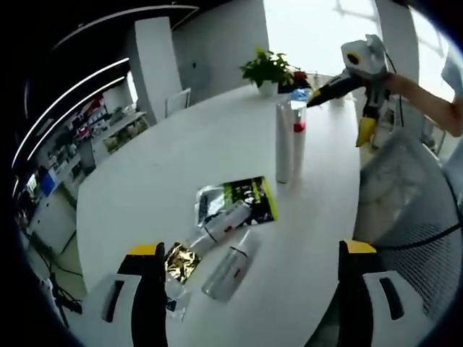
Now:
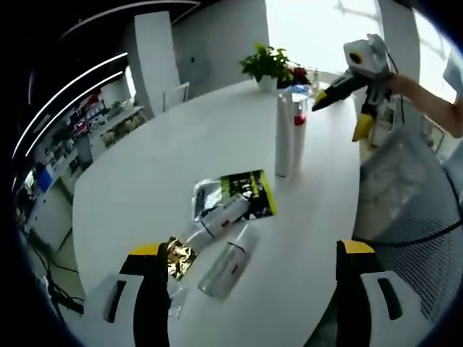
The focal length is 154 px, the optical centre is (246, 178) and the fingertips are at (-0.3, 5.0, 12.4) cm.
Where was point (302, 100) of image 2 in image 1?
[301, 108]
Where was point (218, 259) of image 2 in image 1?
[220, 263]
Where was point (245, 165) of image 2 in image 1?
[246, 171]
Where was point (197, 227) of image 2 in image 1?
[200, 232]
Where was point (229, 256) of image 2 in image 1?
[232, 260]
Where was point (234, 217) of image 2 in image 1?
[236, 223]
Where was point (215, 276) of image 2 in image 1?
[219, 279]
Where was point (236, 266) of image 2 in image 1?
[238, 270]
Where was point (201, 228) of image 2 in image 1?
[204, 234]
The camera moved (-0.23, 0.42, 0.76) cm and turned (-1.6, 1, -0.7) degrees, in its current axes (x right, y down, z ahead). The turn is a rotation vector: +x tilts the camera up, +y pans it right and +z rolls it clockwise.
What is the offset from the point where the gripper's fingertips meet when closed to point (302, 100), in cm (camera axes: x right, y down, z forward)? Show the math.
Same point in image 1: (301, 108)
Lens distortion: too large to triangulate
Estimated depth ≈ 23.0 cm
Right of the camera ≈ 9.8 cm
Down from the camera ≈ -13.5 cm
From the fingertips = (right, down, depth) - fingertips = (9.8, -13.5, 23.0) - (-0.3, 5.0, 12.4) = (10.1, -18.5, 10.6) cm
Between the fingers? no
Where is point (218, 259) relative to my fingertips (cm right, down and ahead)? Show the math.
Same point in image 1: (220, 263)
Lens distortion: too large to triangulate
Estimated depth ≈ 18.6 cm
Right of the camera ≈ -3.9 cm
Down from the camera ≈ 11.0 cm
From the fingertips = (right, down, depth) - fingertips = (-3.9, 11.0, 18.6) - (-0.3, 5.0, 12.4) = (-3.6, 6.0, 6.2) cm
Between the fingers? no
